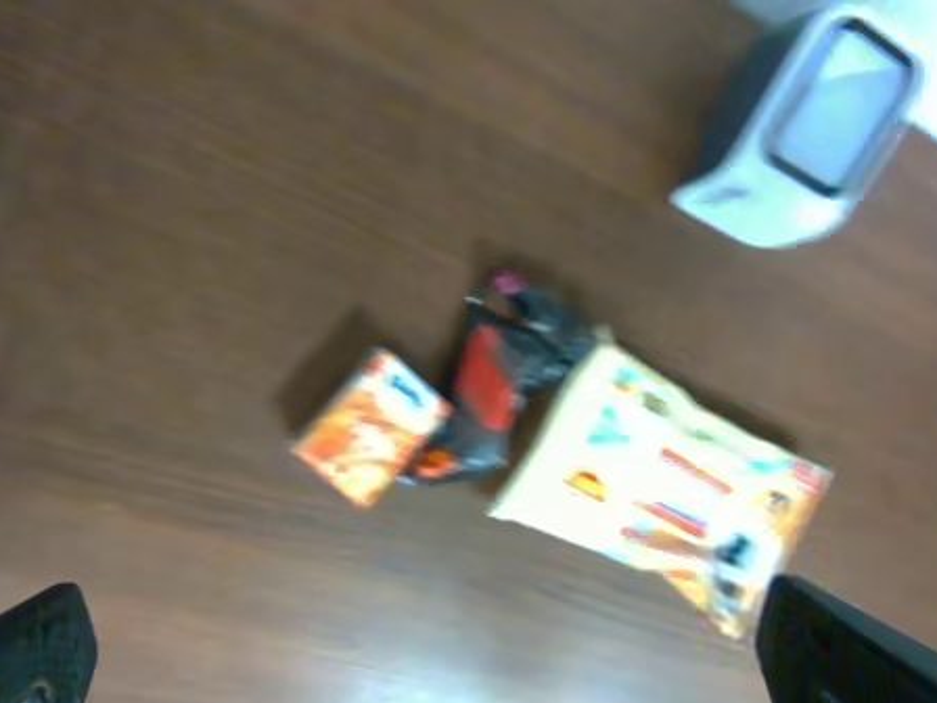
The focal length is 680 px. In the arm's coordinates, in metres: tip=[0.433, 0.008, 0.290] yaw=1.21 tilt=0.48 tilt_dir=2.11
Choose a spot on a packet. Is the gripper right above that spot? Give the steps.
Packet: pixel (659, 492)
Spot straight below the gripper: (263, 393)
Error right in the picture ≈ 0.242 m
Error up in the picture ≈ -0.066 m
Picture right, in the arm's axes = (cos(yaw), sin(yaw)) = (cos(1.21), sin(1.21)) = (0.353, 0.936)
Picture up, in the arm's axes = (-sin(yaw), cos(yaw)) = (-0.936, 0.353)
Move = error right × picture right + error up × picture up = 0.242 × (0.353, 0.936) + (-0.066) × (-0.936, 0.353) = (0.147, 0.203) m
Goal = tip + move = (0.433, 0.008) + (0.147, 0.203) = (0.580, 0.211) m
Length of the move = √(0.147² + 0.203²) = 0.251 m
Lined up (within 0.02 m)? 0.251 ≥ 0.02, so no
